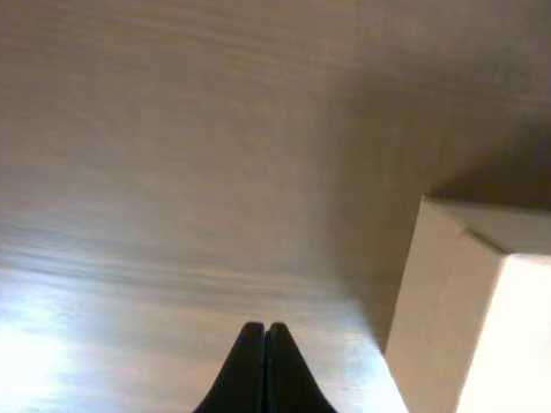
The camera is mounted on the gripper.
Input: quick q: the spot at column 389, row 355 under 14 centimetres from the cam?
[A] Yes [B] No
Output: [B] No
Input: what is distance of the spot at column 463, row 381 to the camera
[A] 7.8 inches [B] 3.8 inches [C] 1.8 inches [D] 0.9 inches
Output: [A] 7.8 inches
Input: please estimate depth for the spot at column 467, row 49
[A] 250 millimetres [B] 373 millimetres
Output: [A] 250 millimetres
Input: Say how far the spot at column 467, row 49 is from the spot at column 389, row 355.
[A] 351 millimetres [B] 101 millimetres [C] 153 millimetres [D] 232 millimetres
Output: [D] 232 millimetres
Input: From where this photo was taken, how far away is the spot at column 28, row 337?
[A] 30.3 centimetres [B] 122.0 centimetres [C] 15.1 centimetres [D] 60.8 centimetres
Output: [A] 30.3 centimetres
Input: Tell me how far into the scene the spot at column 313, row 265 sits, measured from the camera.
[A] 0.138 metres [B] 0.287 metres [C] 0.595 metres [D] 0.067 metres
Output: [B] 0.287 metres
